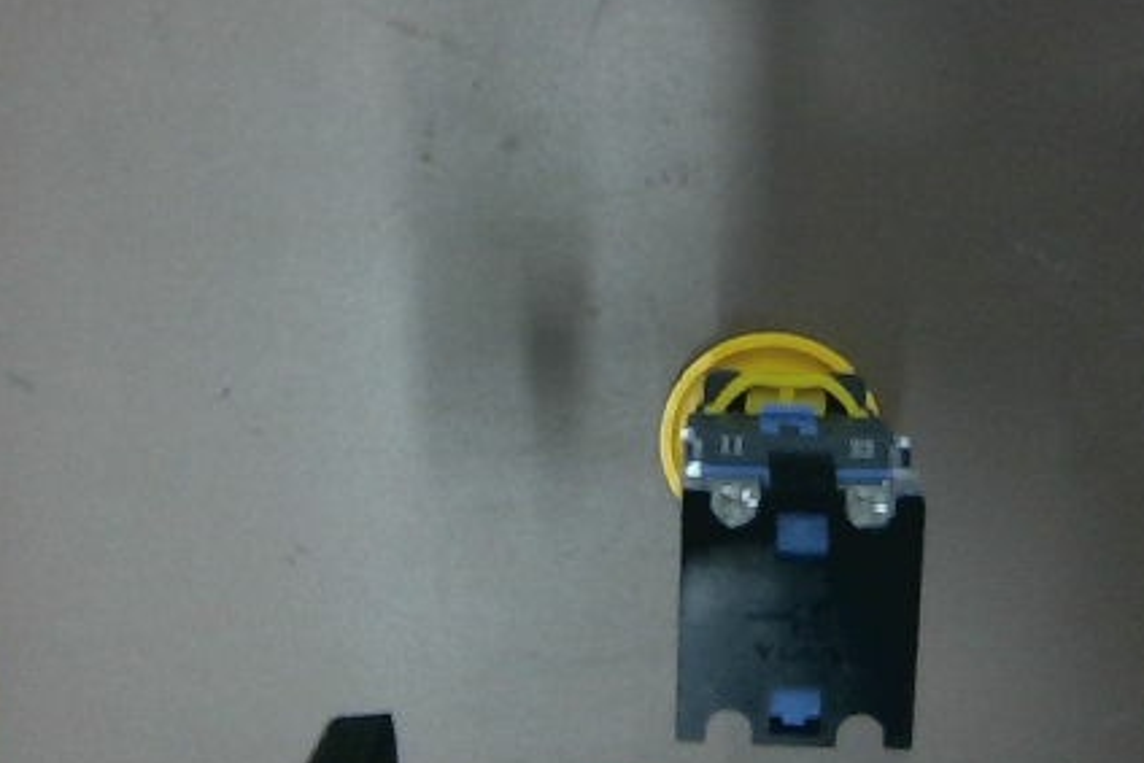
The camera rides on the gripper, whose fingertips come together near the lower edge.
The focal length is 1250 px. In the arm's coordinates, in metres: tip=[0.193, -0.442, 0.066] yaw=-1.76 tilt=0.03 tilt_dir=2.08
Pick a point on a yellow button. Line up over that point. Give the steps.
Yellow button: at (789, 564)
Where the gripper would land: (771, 734)
Error right in the image ≈ 0.003 m
Error up in the image ≈ 0.024 m
Image right, in the arm's axes = (cos(yaw), sin(yaw)) = (cos(-1.76), sin(-1.76)) = (-0.188, -0.982)
Image up, in the arm's axes = (-sin(yaw), cos(yaw)) = (0.982, -0.188)
Move = error right × image right + error up × image up = 0.003 × (-0.188, -0.982) + 0.024 × (0.982, -0.188) = (0.023, -0.007) m
Goal = tip + move = (0.193, -0.442) + (0.023, -0.007) = (0.216, -0.449) m
Length of the move = √(0.023² + (-0.007)²) = 0.024 m
Lined up to begin with (within 0.02 m)? 0.024 ≥ 0.02, so no
